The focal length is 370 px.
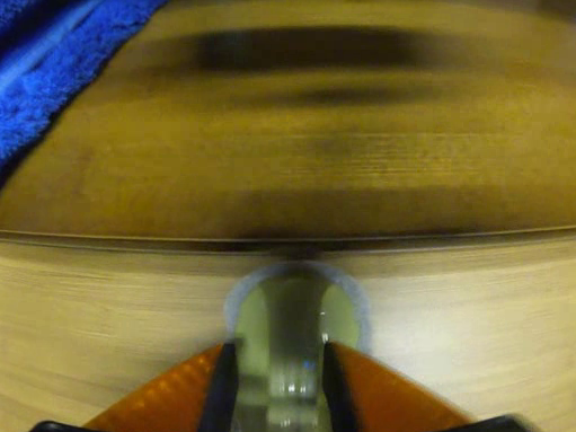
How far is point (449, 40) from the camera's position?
0.109 m

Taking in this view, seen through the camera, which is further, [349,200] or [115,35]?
[115,35]

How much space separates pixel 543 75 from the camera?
10.1 cm

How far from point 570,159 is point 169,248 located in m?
0.120

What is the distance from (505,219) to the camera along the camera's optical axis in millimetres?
82

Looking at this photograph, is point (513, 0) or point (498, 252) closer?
point (498, 252)

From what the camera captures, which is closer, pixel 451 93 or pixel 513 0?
pixel 451 93

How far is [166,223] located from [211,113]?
0.039m

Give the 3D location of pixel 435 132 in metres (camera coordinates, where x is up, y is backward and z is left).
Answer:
(0.026, -0.093, -0.041)

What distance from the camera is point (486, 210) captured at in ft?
0.275

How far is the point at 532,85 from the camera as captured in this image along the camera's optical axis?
9.9 cm

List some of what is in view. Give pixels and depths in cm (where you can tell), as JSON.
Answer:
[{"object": "countertop", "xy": [361, 151], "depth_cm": 9.3}, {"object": "folded blue towel", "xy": [0, 51], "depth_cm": 7.9}, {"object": "pulled-out drawer", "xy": [90, 332], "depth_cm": 8.6}, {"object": "clear glass cup", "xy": [288, 309]}]

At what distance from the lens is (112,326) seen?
0.285 ft

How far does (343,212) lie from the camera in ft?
0.285

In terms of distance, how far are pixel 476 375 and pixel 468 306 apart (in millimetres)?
21

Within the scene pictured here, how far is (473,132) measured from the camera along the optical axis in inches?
3.64

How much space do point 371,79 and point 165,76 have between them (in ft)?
0.218

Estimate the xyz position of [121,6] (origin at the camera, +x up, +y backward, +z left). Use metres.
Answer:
(0.094, -0.111, 0.065)
